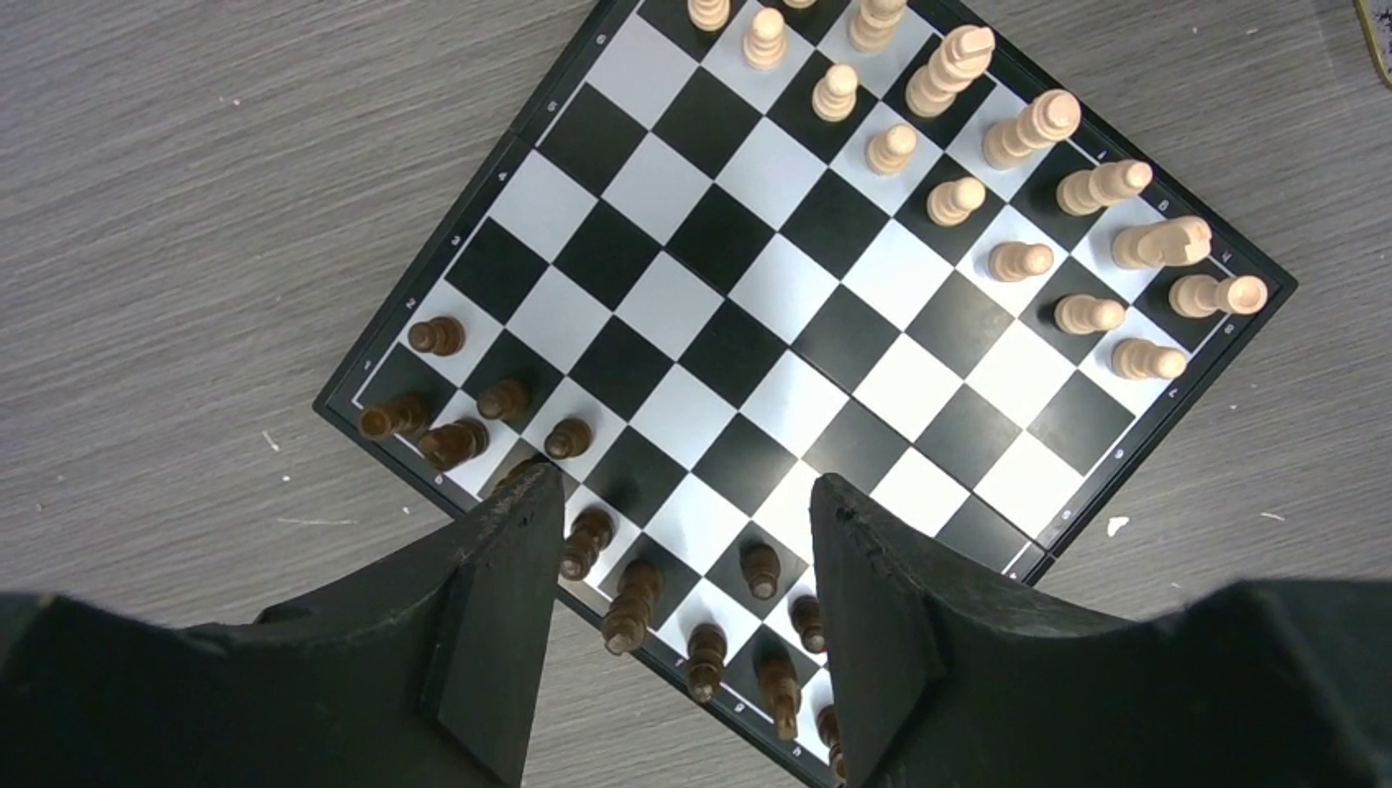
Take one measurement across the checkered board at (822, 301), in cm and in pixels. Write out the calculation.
Actual span ≈ 28.0 cm
Endpoints: (576, 609), (1020, 54)
Span in the image = √((1020 - 576)² + (609 - 54)²) = 711 px
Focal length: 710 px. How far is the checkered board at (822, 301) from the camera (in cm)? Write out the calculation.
Distance from the camera = focal length × actual span / span in the image = 710 × 28.0 / 711 = 28.0 cm
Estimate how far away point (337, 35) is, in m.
0.291
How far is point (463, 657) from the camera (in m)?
0.084
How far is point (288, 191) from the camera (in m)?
0.299
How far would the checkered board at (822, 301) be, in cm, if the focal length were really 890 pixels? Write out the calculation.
Distance from the camera = focal length × actual span / span in the image = 890 × 28.0 / 711 = 35.0 cm
